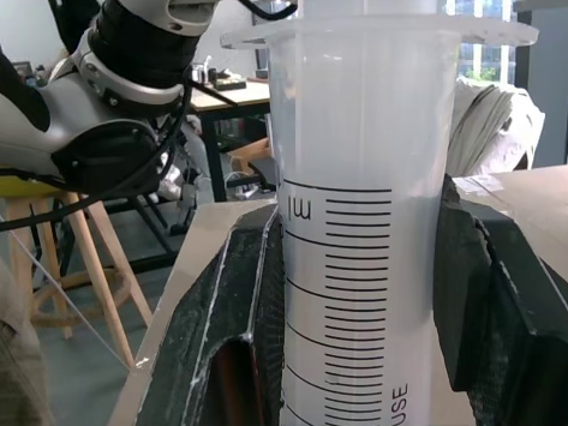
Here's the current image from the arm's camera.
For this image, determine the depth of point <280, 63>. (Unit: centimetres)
8.2 centimetres
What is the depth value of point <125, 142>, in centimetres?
30.6 centimetres
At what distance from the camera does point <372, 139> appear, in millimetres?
75 millimetres
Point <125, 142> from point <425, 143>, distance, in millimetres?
264 millimetres
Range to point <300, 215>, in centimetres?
8.4 centimetres
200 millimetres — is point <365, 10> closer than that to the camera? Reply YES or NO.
YES
